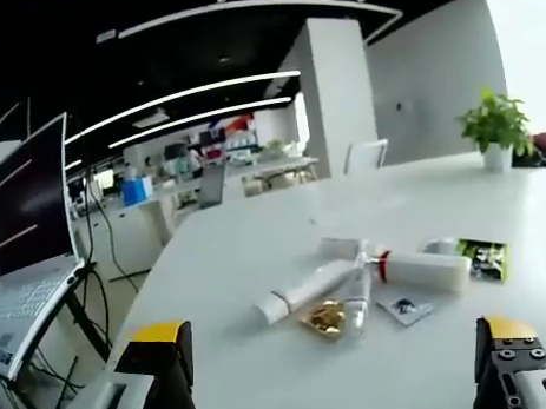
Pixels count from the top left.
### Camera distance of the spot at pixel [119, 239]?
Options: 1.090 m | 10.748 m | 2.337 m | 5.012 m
2.337 m

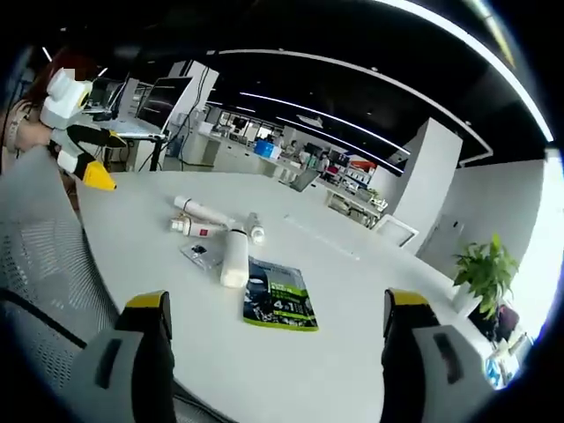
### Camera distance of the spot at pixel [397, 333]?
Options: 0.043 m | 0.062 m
0.062 m

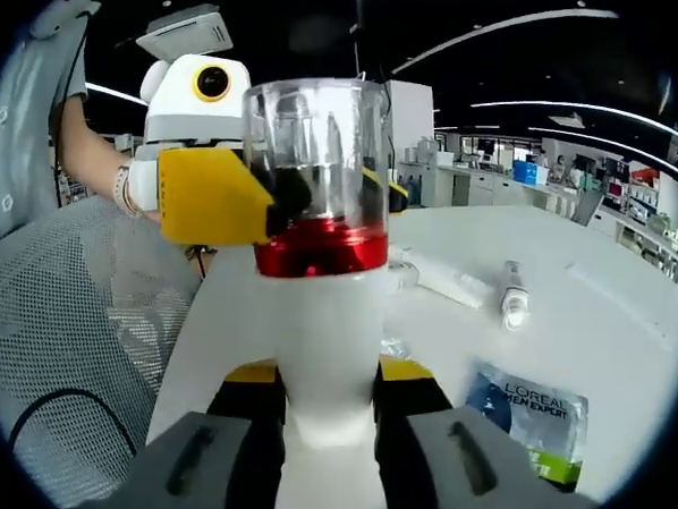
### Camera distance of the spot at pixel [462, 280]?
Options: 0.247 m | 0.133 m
0.247 m

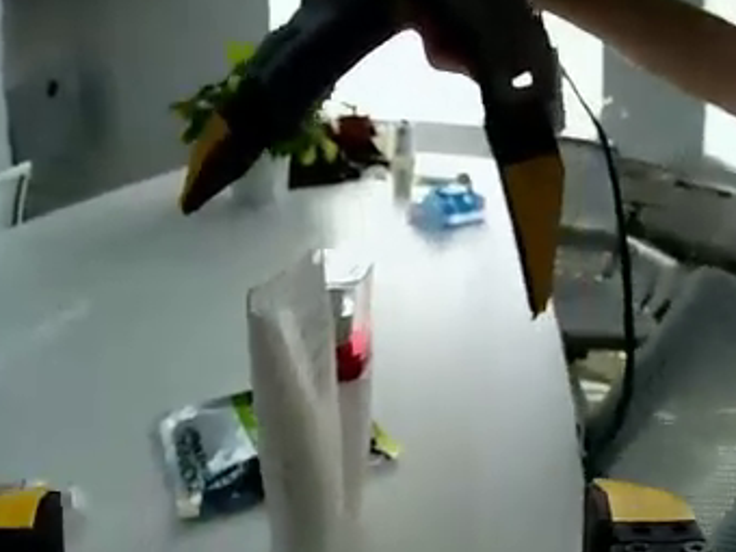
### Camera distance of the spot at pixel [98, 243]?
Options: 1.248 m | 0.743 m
0.743 m

